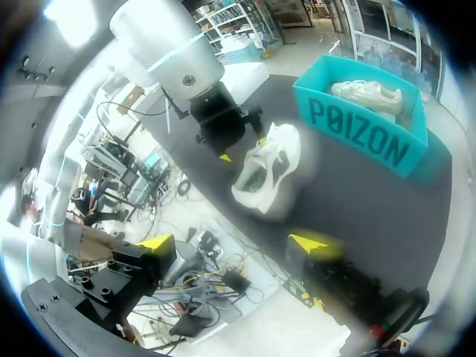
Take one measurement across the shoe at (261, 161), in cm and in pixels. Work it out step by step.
Real size ≈ 12.4 cm
Endpoints: (247, 152), (285, 177)
Apparent size = √((285 − 247)² + (177 − 152)²) = 45 px
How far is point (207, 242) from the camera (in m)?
1.15
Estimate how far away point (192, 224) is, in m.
1.48
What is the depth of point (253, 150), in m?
0.40
